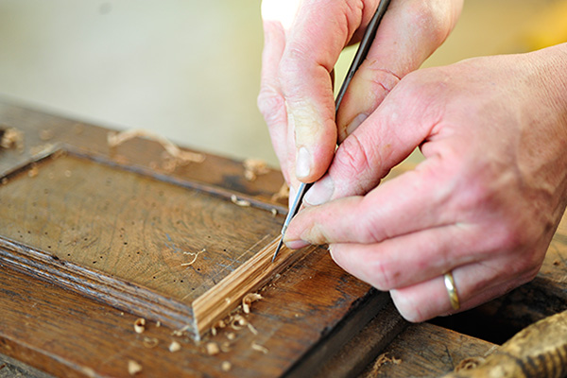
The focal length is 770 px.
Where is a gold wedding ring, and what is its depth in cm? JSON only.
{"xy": [452, 290], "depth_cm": 35.6}
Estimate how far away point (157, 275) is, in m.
0.39
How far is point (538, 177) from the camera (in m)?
0.35
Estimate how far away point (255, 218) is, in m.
0.44
